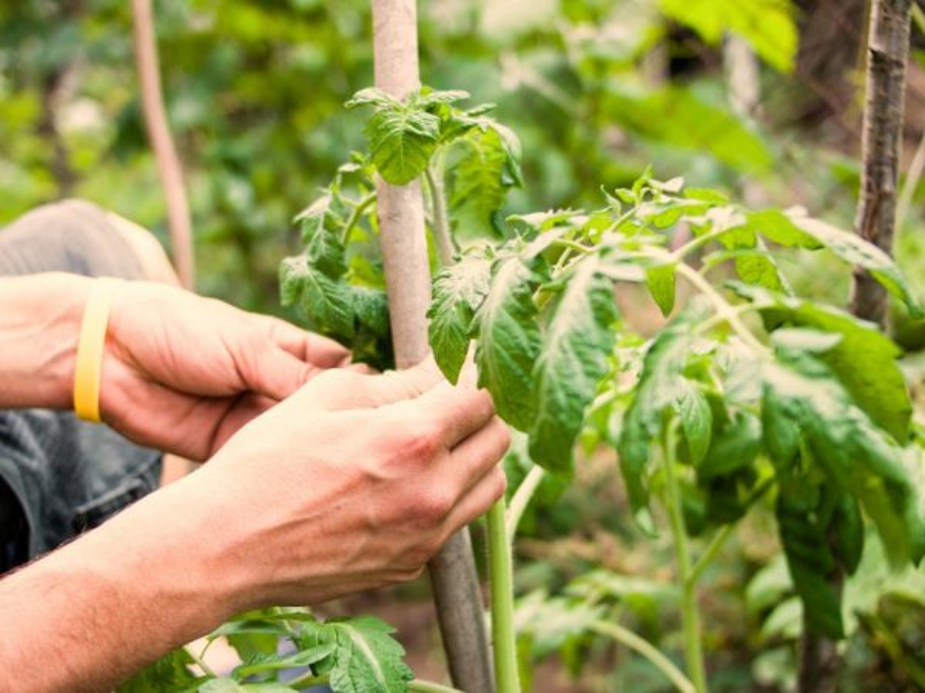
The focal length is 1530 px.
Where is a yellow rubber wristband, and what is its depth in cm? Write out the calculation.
Location: (93, 350)
Edge pixels: (84, 419), (102, 277)
Apparent span = √((102 − 84)² + (419 − 277)²) = 143 px
Physical span ≈ 6.2 cm
Distance = focal length × physical span ÷ apparent span = 1530 × 6.2 ÷ 143 = 66.3 cm
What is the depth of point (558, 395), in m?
0.41
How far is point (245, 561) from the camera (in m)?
0.49
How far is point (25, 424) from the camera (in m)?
0.79
